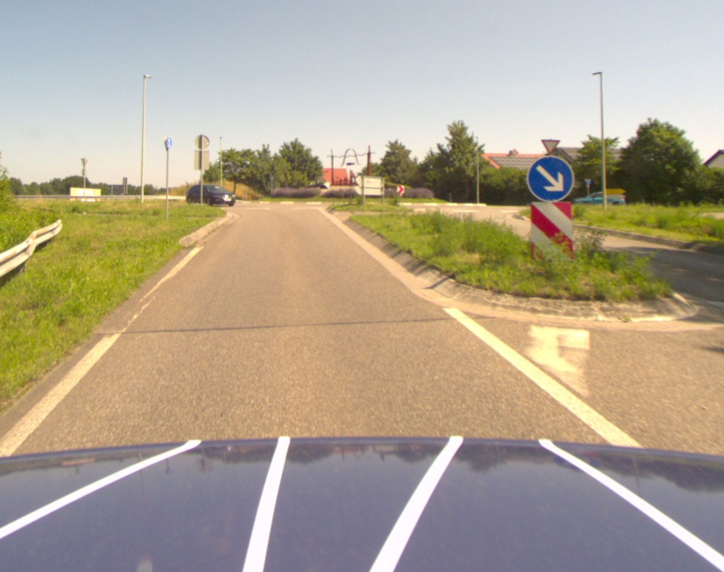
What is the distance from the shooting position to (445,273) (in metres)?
7.56

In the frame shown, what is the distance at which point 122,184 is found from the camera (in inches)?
1655

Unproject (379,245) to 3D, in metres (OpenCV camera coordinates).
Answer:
(0.31, -0.91, 11.51)

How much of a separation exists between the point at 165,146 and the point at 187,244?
618cm

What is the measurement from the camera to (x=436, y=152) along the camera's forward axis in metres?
64.1

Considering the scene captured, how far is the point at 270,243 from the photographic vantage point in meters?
13.2

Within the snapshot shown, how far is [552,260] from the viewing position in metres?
7.02

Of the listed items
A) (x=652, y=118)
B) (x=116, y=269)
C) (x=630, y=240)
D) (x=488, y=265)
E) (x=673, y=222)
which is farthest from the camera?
(x=652, y=118)

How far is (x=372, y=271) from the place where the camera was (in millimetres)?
8892

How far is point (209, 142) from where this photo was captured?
24.3 m

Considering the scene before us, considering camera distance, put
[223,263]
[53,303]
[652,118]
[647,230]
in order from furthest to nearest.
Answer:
1. [652,118]
2. [647,230]
3. [223,263]
4. [53,303]

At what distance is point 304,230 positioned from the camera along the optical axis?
15.3 metres

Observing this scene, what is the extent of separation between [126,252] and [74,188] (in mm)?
51015

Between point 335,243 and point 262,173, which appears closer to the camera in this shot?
point 335,243

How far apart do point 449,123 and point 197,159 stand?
4895 centimetres

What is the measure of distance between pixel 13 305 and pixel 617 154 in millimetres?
60816

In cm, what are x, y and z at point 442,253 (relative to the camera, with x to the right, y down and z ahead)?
(121, -56, 848)

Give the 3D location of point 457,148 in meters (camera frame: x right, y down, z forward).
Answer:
(11.34, -17.06, 63.39)

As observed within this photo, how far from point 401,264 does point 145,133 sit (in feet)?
85.0

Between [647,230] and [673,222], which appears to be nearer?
[647,230]

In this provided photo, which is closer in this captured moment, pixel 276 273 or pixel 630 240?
pixel 276 273

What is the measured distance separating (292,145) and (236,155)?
48.9ft

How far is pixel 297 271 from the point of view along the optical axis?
8830 mm
